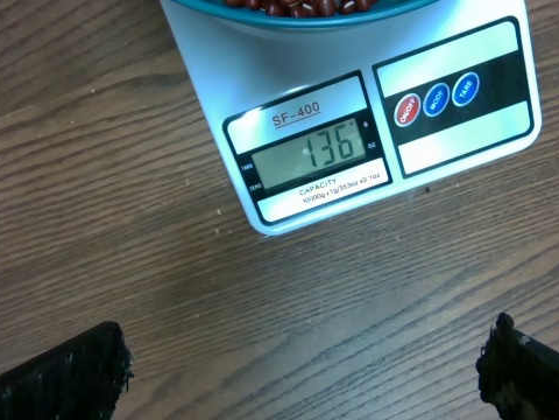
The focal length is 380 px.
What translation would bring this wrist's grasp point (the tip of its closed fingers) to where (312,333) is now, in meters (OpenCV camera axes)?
(0.012, 0.037, 0.122)

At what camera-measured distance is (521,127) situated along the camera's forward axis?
173 mm

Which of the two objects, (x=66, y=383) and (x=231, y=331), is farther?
(x=231, y=331)

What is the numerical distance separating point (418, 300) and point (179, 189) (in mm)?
146

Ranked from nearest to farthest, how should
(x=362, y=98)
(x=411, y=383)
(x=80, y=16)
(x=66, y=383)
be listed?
(x=66, y=383) < (x=362, y=98) < (x=80, y=16) < (x=411, y=383)

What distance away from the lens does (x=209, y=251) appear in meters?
0.212

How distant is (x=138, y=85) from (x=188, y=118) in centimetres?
2.9

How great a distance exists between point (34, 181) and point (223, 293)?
116 millimetres

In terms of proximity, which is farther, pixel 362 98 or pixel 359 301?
pixel 359 301

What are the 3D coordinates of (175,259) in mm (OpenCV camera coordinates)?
(-57, 27, 214)

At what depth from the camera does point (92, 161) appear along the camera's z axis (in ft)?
0.677

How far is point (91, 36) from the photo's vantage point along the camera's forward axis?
195mm

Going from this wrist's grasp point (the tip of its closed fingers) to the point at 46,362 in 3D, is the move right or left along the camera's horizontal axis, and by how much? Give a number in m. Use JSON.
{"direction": "left", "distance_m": 0.051}

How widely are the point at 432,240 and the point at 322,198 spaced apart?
6.9 centimetres

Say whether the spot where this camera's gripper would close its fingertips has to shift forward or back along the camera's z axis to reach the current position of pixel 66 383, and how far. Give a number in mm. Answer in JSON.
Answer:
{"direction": "back", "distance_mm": 17}

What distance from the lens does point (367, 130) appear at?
0.177 metres

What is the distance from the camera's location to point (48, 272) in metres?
0.220

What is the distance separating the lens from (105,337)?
0.091 metres

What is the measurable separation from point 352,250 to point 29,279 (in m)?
0.180

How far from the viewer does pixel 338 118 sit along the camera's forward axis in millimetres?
175

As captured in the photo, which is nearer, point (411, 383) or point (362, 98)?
point (362, 98)

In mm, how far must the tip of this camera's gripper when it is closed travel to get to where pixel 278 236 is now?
115

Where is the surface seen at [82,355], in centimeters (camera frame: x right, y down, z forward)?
(-4.1, 3.0, 8.2)

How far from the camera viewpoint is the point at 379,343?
21.6 cm

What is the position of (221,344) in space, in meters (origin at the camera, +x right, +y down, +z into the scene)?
(-0.033, 0.078, 0.222)

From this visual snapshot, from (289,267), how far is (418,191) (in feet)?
0.268

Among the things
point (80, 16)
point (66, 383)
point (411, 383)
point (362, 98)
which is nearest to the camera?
point (66, 383)
